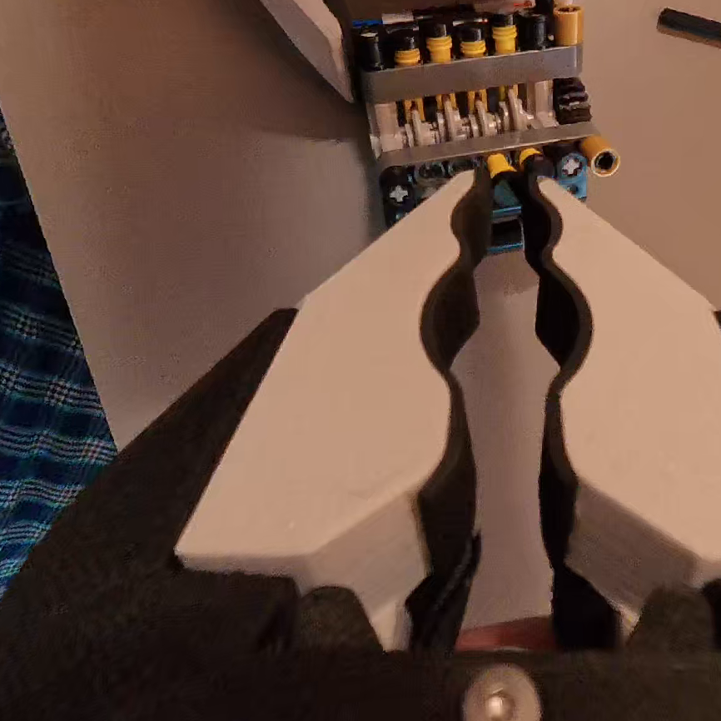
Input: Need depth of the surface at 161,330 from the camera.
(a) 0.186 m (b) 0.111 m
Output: a
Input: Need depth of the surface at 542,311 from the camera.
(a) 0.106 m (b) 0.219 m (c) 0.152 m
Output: a
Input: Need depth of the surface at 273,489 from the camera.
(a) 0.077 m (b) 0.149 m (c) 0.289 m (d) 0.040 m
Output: a
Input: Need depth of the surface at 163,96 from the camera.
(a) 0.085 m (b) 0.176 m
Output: b
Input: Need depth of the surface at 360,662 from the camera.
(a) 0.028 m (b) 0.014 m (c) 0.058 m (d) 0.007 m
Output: c
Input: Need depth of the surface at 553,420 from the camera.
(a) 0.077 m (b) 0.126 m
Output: a
